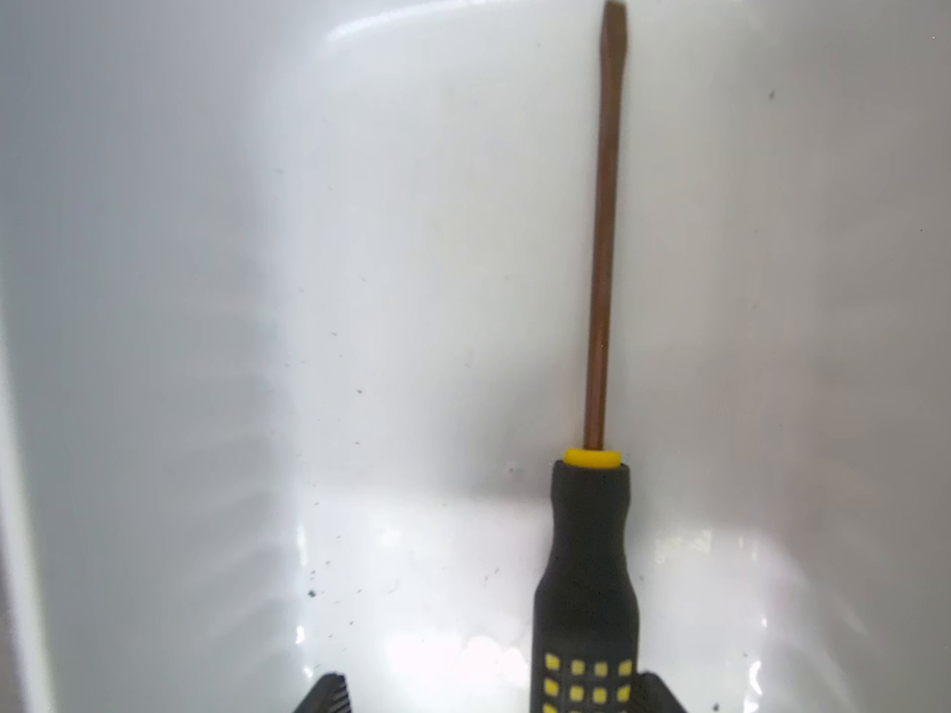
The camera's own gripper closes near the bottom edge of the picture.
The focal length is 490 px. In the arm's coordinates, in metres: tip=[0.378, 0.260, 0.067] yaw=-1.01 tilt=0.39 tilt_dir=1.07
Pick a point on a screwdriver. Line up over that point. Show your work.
Screwdriver: pixel (584, 598)
Going straight down, the gripper lands at: (530, 590)
Gap right in the picture ≈ 0.015 m
Gap up in the picture ≈ 0.009 m
Picture right, in the arm's axes = (cos(yaw), sin(yaw)) = (cos(-1.01), sin(-1.01)) = (0.532, -0.847)
Picture up, in the arm's axes = (-sin(yaw), cos(yaw)) = (0.847, 0.532)
Move = gap right × picture right + gap up × picture up = 0.015 × (0.532, -0.847) + 0.009 × (0.847, 0.532) = (0.016, -0.008) m
Target = tip + move = (0.378, 0.260) + (0.016, -0.008) = (0.394, 0.252) m
Distance to move = √(0.016² + (-0.008)²) = 0.018 m
Lined up to begin with (within 0.02 m)? 0.018 < 0.02, so yes
